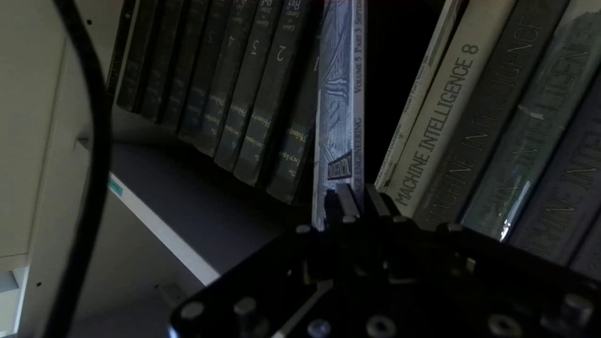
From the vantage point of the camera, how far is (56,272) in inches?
24.06

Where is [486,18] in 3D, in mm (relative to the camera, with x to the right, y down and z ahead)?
(186, -146, 313)

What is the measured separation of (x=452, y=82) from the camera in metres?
0.331

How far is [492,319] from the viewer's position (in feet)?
0.236

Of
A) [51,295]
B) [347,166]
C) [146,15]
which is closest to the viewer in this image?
[347,166]

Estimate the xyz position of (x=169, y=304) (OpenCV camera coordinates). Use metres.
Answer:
(-0.316, 0.341, 0.805)

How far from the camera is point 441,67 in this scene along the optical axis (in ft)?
1.111

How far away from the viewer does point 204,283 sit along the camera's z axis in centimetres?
33.3

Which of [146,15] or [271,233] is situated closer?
[271,233]

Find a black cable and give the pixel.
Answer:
[96, 155]

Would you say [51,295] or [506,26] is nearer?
[506,26]

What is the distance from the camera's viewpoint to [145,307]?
789 mm

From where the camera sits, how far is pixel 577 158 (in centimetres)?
26.4

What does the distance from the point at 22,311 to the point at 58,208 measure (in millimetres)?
219

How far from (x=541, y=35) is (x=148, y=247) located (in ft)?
2.519

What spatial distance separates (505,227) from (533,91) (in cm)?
12.4

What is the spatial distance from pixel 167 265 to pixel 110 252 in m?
0.158

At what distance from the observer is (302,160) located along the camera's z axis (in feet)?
1.172

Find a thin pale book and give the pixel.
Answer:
(335, 107)
